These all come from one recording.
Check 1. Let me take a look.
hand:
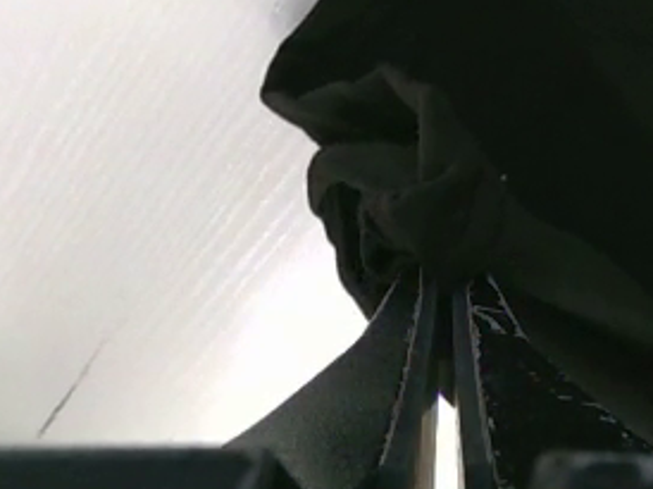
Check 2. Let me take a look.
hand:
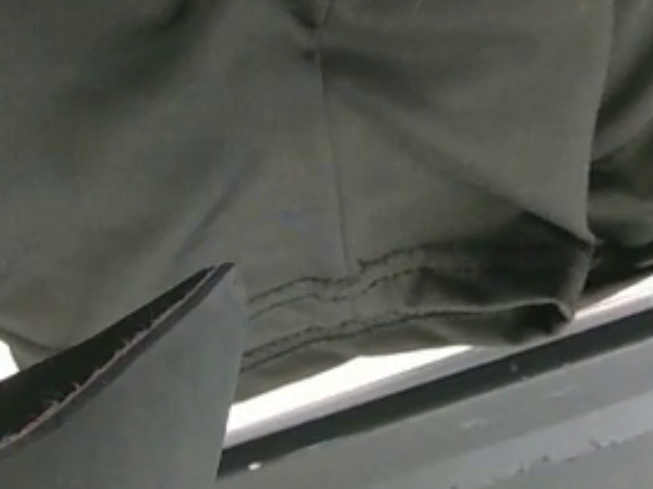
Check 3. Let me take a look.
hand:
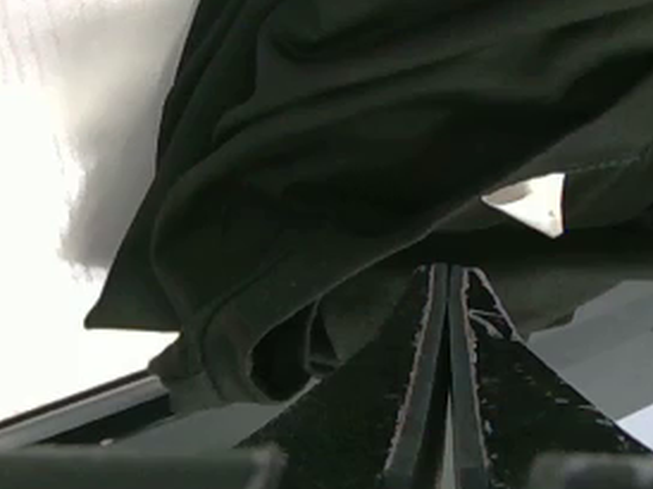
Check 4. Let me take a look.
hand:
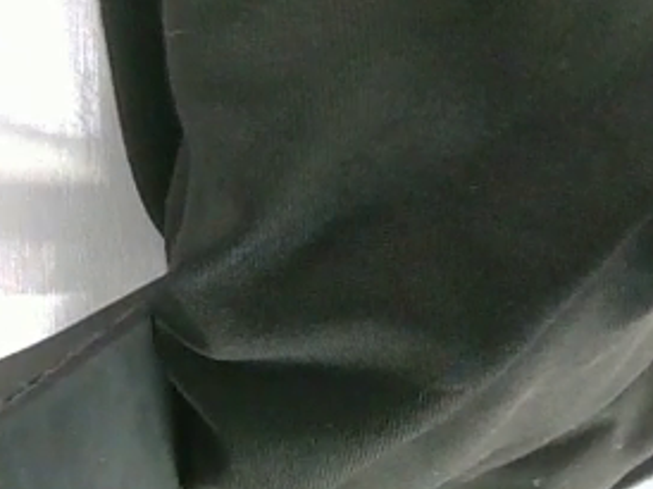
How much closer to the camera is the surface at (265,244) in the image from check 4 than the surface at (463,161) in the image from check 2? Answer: 3.5 inches
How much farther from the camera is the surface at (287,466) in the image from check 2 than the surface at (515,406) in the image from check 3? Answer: 9.4 inches
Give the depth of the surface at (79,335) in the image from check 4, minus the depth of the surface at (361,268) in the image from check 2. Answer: -4.2 inches
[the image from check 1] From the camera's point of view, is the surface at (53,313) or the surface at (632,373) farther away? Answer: the surface at (53,313)
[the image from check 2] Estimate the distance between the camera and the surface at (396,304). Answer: 9.1 inches
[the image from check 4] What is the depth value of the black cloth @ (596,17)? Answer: 4.5 inches
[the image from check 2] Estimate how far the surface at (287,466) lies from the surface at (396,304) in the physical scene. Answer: 4.6 inches
